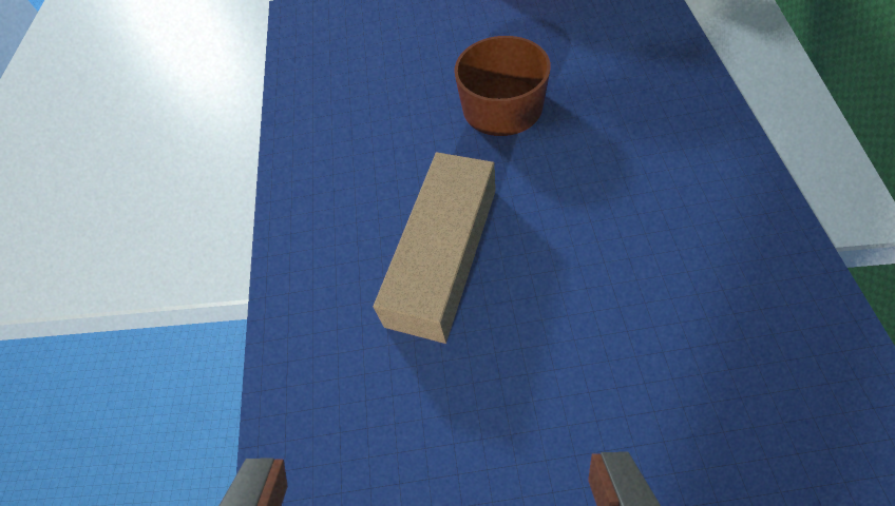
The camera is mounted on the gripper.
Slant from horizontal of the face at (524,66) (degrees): 85°
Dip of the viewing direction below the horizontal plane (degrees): 59°
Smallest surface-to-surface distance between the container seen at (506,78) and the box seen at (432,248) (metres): 0.048 m
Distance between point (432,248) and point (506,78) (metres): 0.188 m
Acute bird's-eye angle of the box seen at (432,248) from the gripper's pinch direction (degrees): 72°
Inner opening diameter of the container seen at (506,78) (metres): 0.065 m
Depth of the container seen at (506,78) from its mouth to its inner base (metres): 0.036 m
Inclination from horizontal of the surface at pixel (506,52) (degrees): 85°
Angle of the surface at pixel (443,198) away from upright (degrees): 90°
